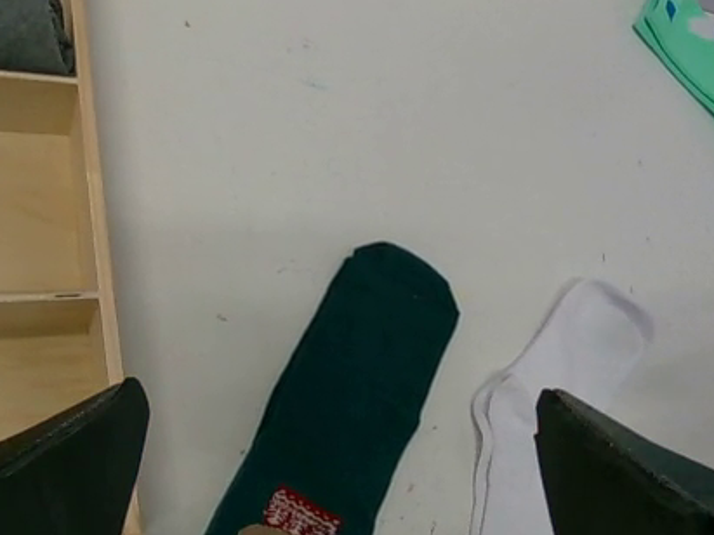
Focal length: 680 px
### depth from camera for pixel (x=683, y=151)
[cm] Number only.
64.2

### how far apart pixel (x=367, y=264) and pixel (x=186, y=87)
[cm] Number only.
15.5

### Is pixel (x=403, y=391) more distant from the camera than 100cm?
no

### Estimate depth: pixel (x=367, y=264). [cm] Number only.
42.6

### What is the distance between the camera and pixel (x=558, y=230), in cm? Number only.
52.8

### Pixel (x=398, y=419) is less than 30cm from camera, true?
no

